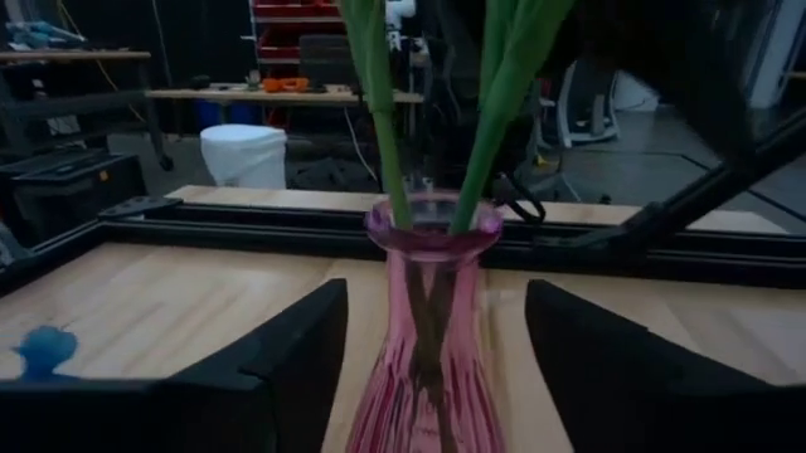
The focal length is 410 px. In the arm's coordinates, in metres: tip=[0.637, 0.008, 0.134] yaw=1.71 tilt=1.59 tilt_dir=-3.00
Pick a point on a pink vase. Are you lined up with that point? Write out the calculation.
Pink vase: pixel (426, 409)
Spot straight below the gripper: (443, 301)
Offset right in the picture ~ -0.005 m
Offset up in the picture ~ -0.003 m
Picture right, in the arm's axes = (cos(yaw), sin(yaw)) = (cos(1.71), sin(1.71)) = (-0.139, 0.990)
Picture up, in the arm's axes = (-sin(yaw), cos(yaw)) = (-0.990, -0.139)
Move = offset right * picture right + offset up * picture up = -0.005 * (-0.139, 0.990) + (-0.003) * (-0.990, -0.139) = (0.004, -0.005) m
New position = tip + move = (0.637, 0.008) + (0.004, -0.005) = (0.641, 0.003) m
Length of the move = sqrt(0.004**2 + (-0.005)**2) = 0.006 m
Lined up (within 0.02 m)? 0.006 < 0.02, so yes
